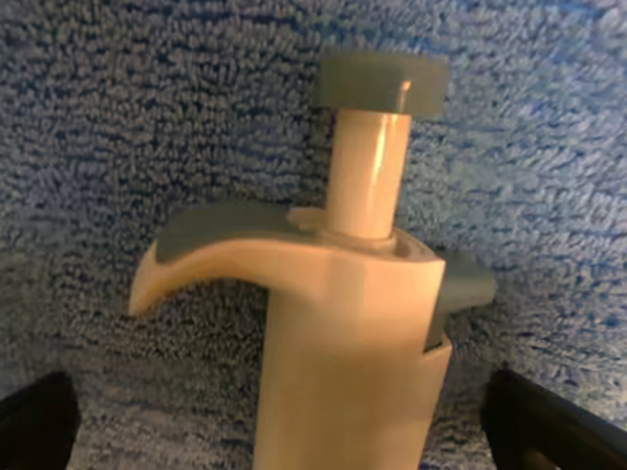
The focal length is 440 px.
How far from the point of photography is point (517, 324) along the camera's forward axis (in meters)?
0.093

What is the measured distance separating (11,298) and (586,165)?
119mm

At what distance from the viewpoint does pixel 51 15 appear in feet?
0.240

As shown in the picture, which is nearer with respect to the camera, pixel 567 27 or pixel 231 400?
pixel 567 27

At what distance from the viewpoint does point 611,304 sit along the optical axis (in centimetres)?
9.2

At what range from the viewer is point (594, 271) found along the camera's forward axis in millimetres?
89

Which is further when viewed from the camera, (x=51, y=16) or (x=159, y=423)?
(x=159, y=423)

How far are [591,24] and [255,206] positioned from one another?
0.063 meters

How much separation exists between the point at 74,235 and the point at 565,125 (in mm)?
96

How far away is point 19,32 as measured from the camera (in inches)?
2.91

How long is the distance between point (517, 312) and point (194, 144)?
2.85 inches

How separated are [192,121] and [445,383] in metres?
0.076

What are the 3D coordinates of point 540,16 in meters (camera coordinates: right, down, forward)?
(0.037, -0.036, 0.075)

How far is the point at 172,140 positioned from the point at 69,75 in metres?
0.022

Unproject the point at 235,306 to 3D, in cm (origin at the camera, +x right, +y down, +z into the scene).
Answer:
(-1.7, 1.5, 9.1)

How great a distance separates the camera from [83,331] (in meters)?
0.093

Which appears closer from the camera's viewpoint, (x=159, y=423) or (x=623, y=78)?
(x=623, y=78)

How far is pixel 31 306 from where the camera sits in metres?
0.091

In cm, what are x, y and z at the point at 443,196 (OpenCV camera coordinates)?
(2.4, -0.7, 8.5)

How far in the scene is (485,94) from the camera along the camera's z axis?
7.9cm

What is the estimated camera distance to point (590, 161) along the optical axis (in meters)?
0.083
